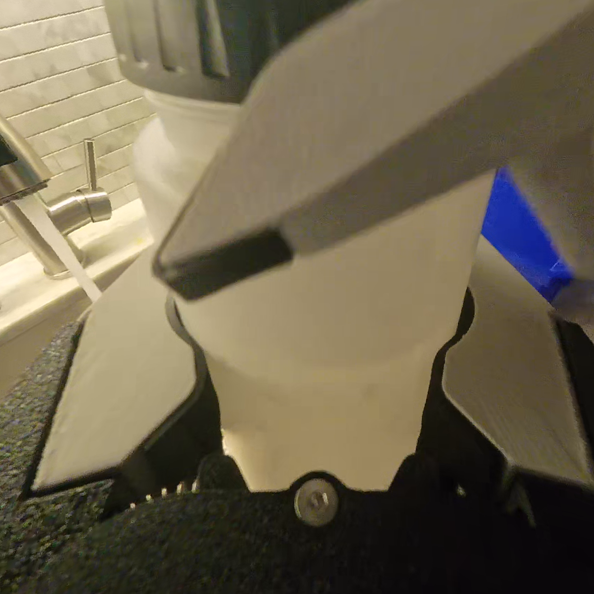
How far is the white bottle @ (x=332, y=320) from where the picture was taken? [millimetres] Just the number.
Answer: 64
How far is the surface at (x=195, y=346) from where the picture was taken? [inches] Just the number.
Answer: 3.3
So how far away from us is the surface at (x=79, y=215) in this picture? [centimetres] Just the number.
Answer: 49.4
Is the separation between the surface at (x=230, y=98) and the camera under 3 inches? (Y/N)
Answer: Y
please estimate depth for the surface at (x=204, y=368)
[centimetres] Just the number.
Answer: 7.9
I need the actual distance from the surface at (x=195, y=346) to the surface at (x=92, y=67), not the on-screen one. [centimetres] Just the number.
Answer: 55.9
